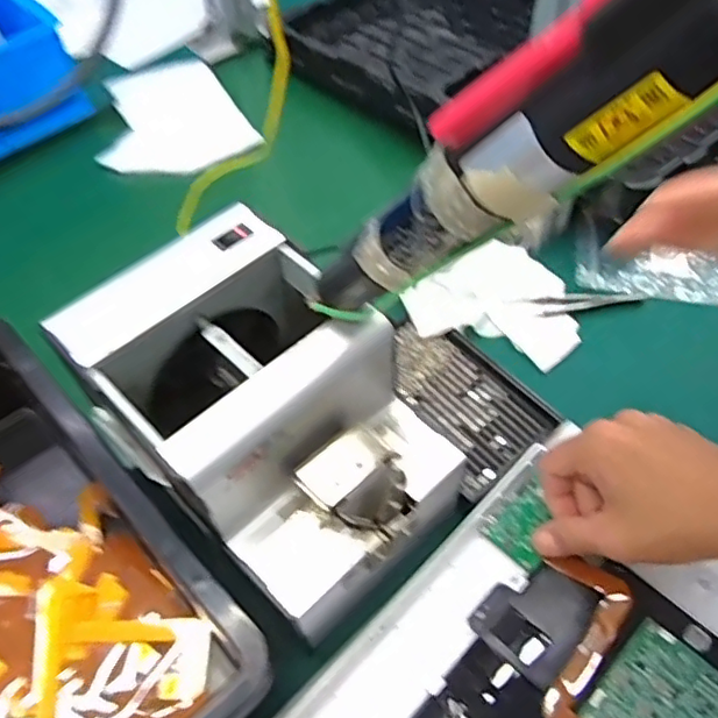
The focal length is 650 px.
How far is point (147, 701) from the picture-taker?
0.35 metres

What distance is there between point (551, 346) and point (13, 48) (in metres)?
0.53

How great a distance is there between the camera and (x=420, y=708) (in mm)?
337

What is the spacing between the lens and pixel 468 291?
516 millimetres

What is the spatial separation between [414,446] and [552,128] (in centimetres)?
21.6

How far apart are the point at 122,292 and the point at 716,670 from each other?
36.9 centimetres

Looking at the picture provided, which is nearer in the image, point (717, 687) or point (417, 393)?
point (717, 687)

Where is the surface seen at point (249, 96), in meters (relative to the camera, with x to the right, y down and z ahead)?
(-0.126, -0.306, 0.797)

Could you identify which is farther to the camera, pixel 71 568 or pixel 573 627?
pixel 71 568

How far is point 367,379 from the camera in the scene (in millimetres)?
368

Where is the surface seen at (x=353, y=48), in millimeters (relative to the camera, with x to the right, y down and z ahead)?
(-4, -337, 736)

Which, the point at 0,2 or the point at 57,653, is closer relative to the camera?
the point at 57,653

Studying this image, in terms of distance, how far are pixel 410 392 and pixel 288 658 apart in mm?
185

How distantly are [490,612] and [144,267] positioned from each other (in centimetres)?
26.8

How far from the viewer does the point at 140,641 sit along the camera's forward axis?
36.9 centimetres

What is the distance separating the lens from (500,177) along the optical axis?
189 mm

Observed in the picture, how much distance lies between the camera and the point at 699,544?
30.6cm

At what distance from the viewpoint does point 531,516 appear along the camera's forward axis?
15.53 inches

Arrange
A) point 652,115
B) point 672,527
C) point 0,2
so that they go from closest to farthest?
point 652,115
point 672,527
point 0,2

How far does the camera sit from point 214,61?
2.533 ft

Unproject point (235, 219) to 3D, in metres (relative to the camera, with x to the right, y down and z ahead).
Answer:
(-0.065, -0.074, 0.362)

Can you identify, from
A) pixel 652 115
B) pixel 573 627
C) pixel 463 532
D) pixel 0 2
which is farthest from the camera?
pixel 0 2

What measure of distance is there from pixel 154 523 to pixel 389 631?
0.14 meters
